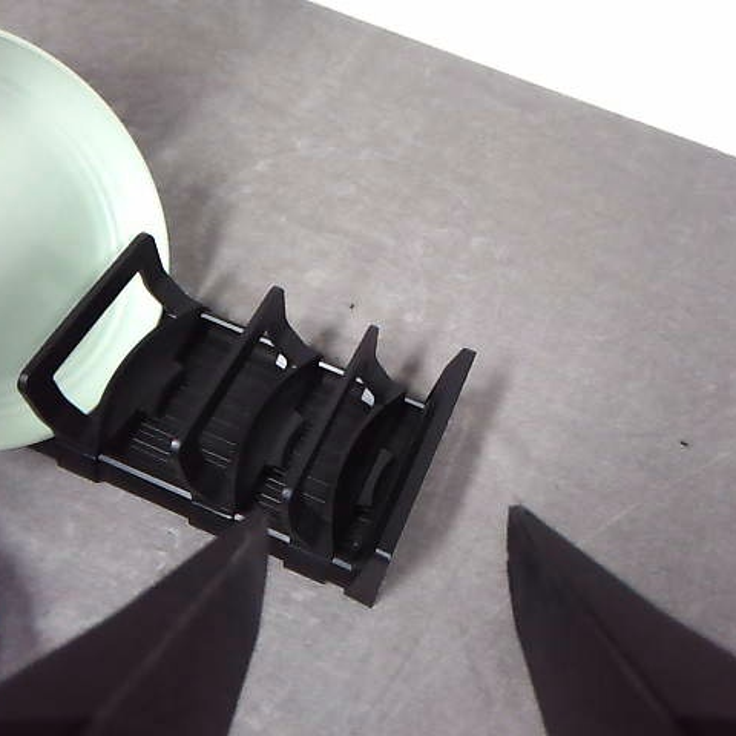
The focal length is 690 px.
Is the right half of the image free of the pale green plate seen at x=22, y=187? Yes.
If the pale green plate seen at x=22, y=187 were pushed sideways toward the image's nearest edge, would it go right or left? Left.
